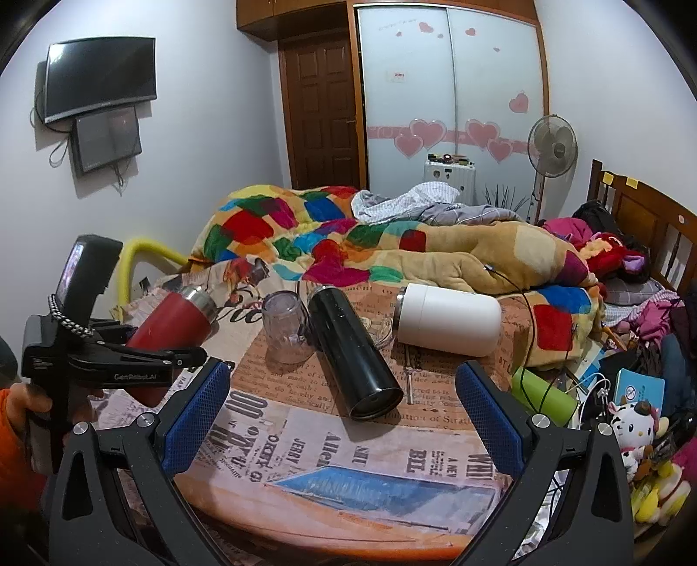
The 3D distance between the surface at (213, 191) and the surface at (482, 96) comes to 7 feet.
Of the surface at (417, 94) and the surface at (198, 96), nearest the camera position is the surface at (198, 96).
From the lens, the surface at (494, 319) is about 1 foot away.
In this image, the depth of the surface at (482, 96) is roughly 5 feet.
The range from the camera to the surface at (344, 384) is 1 foot.
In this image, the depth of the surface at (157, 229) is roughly 4 feet.
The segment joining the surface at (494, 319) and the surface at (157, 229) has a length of 5 feet.
